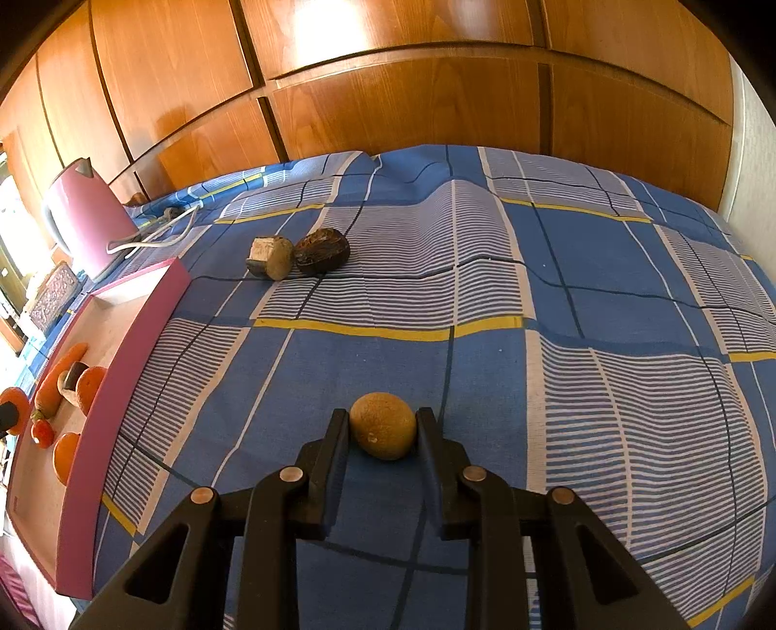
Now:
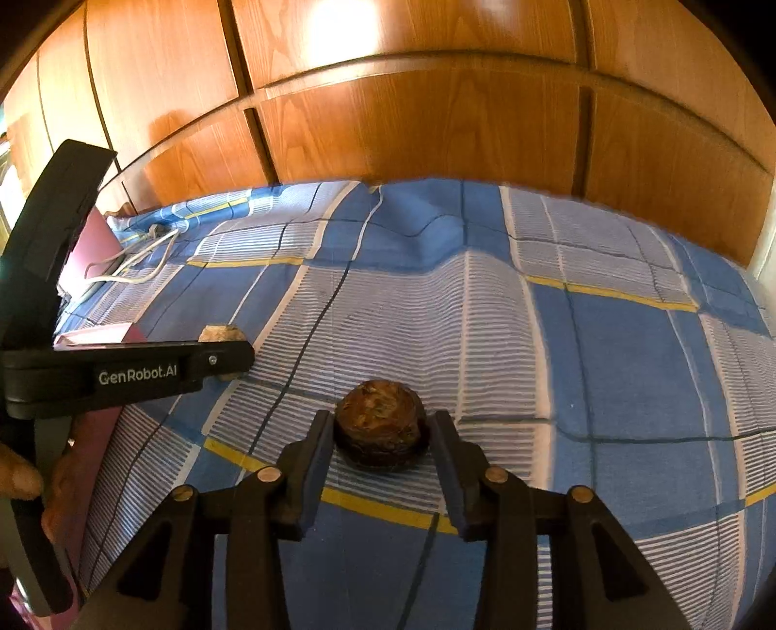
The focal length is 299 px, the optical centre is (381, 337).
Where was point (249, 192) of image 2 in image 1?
[262, 168]
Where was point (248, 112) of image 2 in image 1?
[260, 100]
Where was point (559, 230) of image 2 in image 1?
[527, 171]
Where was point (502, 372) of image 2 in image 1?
[485, 239]
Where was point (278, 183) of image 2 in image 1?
[288, 160]
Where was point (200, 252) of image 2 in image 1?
[225, 214]
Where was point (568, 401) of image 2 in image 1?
[541, 265]
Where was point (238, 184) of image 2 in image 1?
[252, 163]
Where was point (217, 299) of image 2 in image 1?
[251, 239]
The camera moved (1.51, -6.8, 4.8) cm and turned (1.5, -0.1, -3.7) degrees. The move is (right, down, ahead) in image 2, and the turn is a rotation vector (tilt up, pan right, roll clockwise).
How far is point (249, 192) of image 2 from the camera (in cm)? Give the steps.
In image 1: (262, 168)
Lens distortion: too large to triangulate
Depth ~ 35.6 cm
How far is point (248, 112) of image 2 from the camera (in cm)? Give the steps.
In image 1: (260, 100)
Lens distortion: too large to triangulate
Depth ~ 27.4 cm
